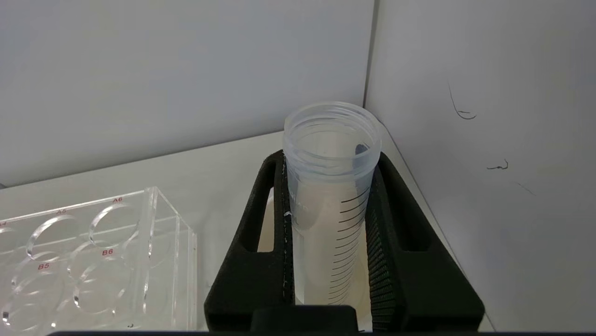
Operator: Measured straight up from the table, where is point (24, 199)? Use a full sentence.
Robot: Relative to the table, the height of point (24, 199) is 0 millimetres.
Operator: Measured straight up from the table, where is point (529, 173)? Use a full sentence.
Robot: Relative to the table, the height of point (529, 173) is 106 millimetres.
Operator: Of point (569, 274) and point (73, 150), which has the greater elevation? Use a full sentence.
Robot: The one that's higher is point (569, 274).
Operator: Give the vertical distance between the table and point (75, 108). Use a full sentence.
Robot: Measured up from the table, point (75, 108) is at 65 millimetres.
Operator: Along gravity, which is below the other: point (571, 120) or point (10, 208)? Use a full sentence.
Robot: The one that's lower is point (10, 208).
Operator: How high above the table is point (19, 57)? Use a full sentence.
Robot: Relative to the table, the height of point (19, 57) is 116 millimetres.
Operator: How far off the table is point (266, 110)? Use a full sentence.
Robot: Point (266, 110) is 17 millimetres above the table.
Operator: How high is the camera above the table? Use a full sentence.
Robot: The lens's height over the table is 228 millimetres.
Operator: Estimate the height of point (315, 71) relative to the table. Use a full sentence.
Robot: Measured up from the table, point (315, 71) is at 53 millimetres.
